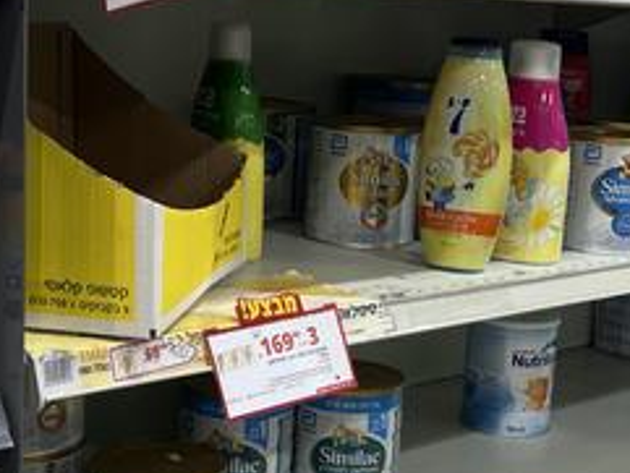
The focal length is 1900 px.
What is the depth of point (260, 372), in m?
1.622
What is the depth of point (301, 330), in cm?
165.9
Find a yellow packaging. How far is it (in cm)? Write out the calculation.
Pixel: (118, 199)
Endpoints: (61, 27), (160, 333)
Size in the image = sqrt((160 - 61)^2 + (333 - 27)^2) = 322 px
Physical size: about 26.4 cm
Distance from the camera = focal length * physical size / size in the image = 1900 * 26.4 / 322 = 155.8 cm
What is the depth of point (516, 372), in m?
2.326
